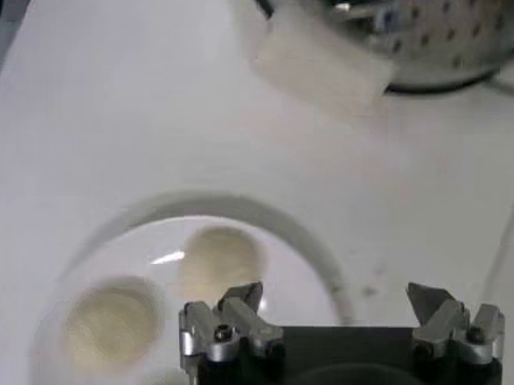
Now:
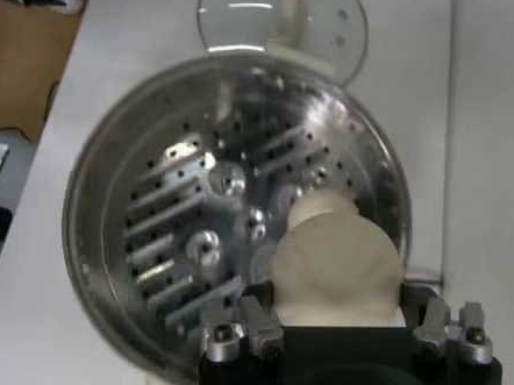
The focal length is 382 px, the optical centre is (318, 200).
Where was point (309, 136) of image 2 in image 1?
out of view
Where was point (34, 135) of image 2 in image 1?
out of view
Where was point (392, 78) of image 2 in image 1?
out of view
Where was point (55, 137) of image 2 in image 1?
out of view
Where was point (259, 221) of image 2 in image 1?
out of view
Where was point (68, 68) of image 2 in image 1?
out of view
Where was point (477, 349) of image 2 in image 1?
on the gripper
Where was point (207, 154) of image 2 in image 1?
out of view
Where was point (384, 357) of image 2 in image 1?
on the gripper
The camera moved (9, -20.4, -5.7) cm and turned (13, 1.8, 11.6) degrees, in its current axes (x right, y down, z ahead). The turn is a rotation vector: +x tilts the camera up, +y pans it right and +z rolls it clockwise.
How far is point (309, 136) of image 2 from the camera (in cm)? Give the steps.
Same point in image 1: out of view, so can't triangulate
Depth ≈ 43.3 cm
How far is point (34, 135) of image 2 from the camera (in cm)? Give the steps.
Same point in image 1: out of view, so can't triangulate
Depth ≈ 120.5 cm
